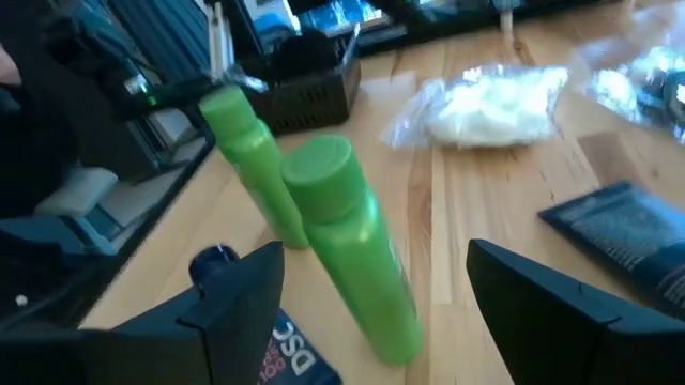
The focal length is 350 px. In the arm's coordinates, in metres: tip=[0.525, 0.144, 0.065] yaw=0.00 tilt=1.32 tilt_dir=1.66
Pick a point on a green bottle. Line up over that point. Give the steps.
Green bottle: pixel (336, 201)
Going straight down, the gripper lands at: (382, 250)
Offset right in the picture ≈ -0.007 m
Offset up in the picture ≈ 0.000 m
Picture right, in the arm's axes = (cos(yaw), sin(yaw)) = (cos(0.00), sin(0.00)) = (1.000, 0.000)
Picture up, in the arm's axes = (-sin(yaw), cos(yaw)) = (0.000, 1.000)
Move = offset right * picture right + offset up * picture up = -0.007 * (1.000, 0.000) + 0.000 * (0.000, 1.000) = (-0.007, 0.000) m
New position = tip + move = (0.525, 0.144) + (-0.007, 0.000) = (0.518, 0.144) m
Distance to move = sqrt((-0.007)^2 + 0.000^2) = 0.007 m
Lined up to begin with (within 0.02 m)? 0.007 < 0.02, so yes
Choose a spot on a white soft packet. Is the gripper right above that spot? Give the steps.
White soft packet: pixel (484, 111)
Going straight down, the gripper lands at: (382, 250)
Offset right in the picture ≈ 0.067 m
Offset up in the picture ≈ 0.128 m
Picture right, in the arm's axes = (cos(yaw), sin(yaw)) = (cos(0.00), sin(0.00)) = (1.000, 0.000)
Picture up, in the arm's axes = (-sin(yaw), cos(yaw)) = (0.000, 1.000)
Move = offset right * picture right + offset up * picture up = 0.067 * (1.000, 0.000) + 0.128 * (0.000, 1.000) = (0.067, 0.128) m
New position = tip + move = (0.525, 0.144) + (0.067, 0.128) = (0.592, 0.272) m
Distance to move = sqrt(0.067^2 + 0.128^2) = 0.144 m
Lined up (within 0.02 m)? 0.144 >= 0.02, so no
